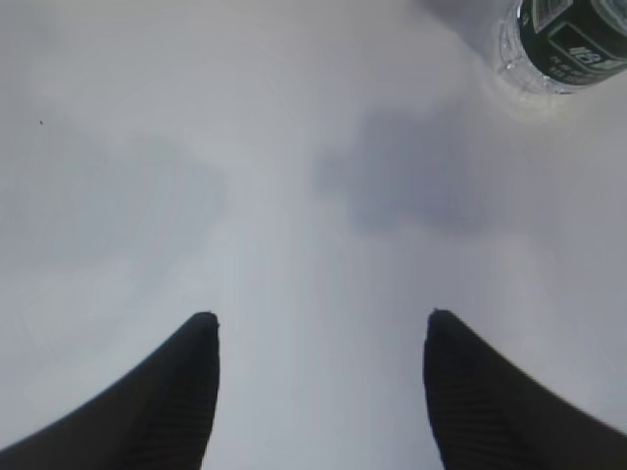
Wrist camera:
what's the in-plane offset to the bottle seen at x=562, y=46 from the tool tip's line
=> right: 4.1 in and up: 2.6 in
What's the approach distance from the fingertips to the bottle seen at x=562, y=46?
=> around 4.9 in
